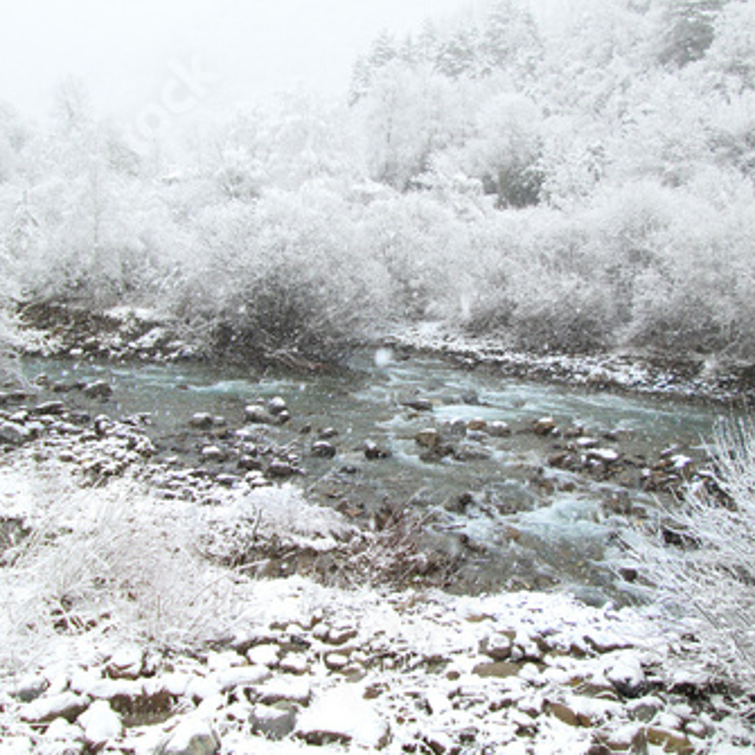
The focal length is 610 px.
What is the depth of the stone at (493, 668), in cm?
431.6
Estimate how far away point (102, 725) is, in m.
3.35
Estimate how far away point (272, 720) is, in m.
3.50
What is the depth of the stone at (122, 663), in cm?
390.8
